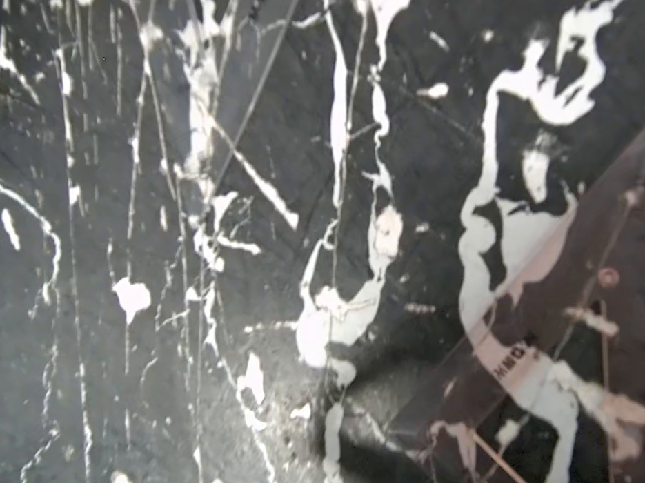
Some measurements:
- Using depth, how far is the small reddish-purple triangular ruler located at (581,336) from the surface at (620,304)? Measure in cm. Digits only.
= 1
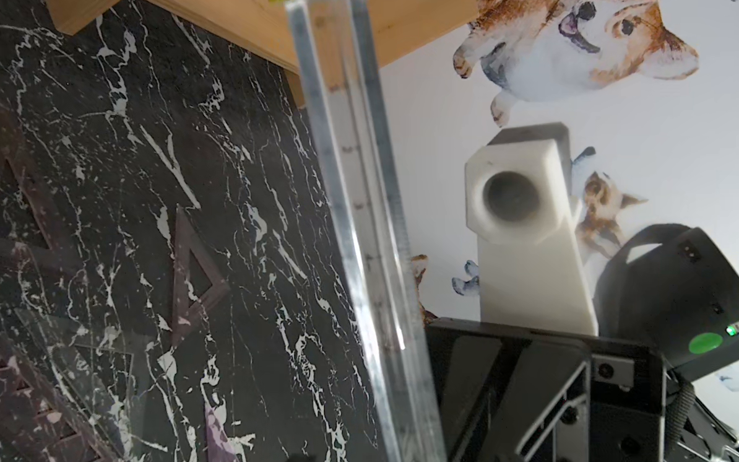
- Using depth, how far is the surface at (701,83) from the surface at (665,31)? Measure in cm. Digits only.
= 9
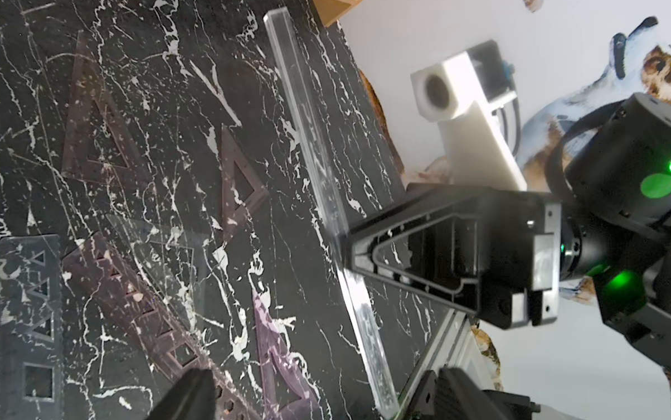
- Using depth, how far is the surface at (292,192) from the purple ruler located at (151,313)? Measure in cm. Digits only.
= 20
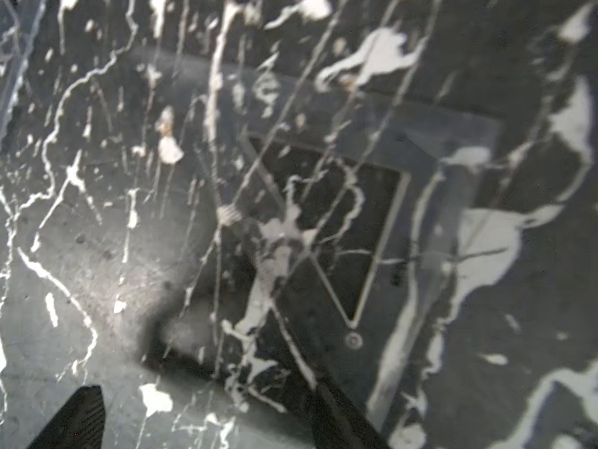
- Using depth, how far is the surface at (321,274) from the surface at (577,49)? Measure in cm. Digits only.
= 7
